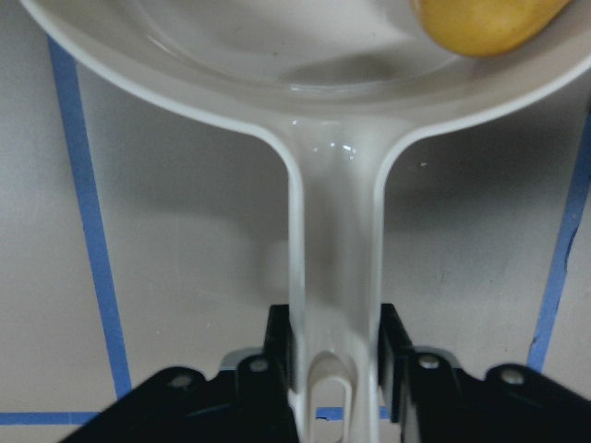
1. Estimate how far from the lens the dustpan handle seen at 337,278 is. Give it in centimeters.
About 14.9 centimetres
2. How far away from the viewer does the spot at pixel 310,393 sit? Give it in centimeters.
About 14.8 centimetres
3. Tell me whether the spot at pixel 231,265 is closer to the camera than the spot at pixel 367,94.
No
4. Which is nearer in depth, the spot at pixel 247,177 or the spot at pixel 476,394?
The spot at pixel 476,394
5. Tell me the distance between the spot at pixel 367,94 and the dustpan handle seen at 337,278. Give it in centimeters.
About 8.3 centimetres
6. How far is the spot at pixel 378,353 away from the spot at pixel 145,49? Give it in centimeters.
About 13.8 centimetres
